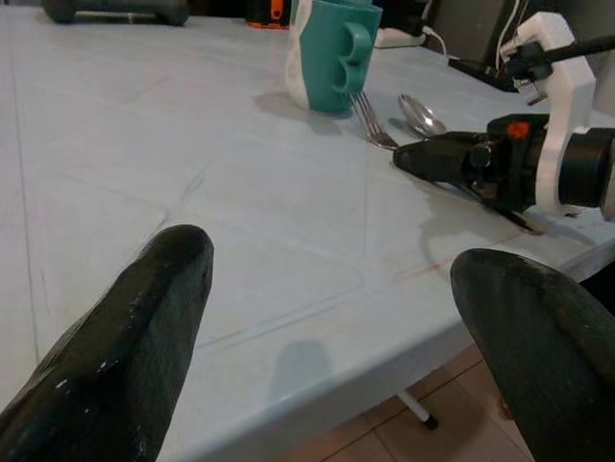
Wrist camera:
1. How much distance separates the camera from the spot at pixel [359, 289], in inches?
The depth is 7.7 in.
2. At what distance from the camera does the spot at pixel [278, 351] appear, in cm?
I'd say 16.0 cm.
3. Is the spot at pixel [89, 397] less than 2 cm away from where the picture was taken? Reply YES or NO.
NO
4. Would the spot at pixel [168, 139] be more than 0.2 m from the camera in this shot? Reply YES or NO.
YES
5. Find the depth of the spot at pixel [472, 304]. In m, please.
Looks like 0.094 m.
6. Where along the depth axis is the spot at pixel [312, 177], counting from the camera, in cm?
Somewhere near 27.8 cm.
